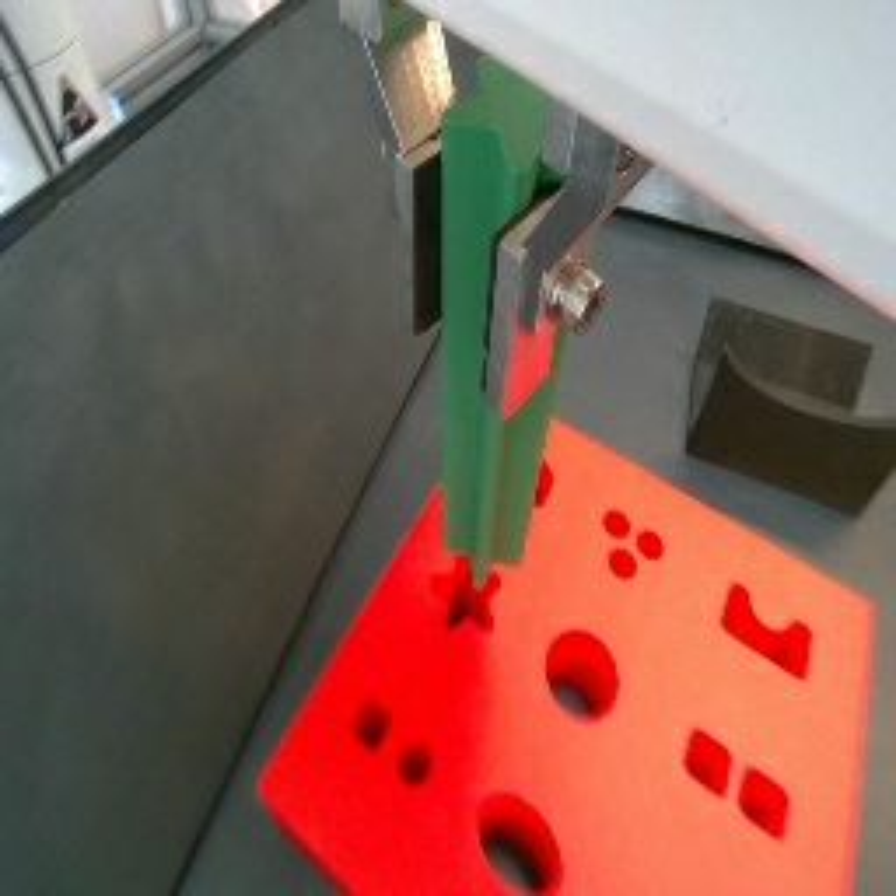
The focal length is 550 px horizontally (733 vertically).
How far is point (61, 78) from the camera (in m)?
0.411
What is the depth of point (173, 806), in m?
0.269
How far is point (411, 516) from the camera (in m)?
0.378
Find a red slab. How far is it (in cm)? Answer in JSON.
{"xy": [715, 684], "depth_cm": 26.9}
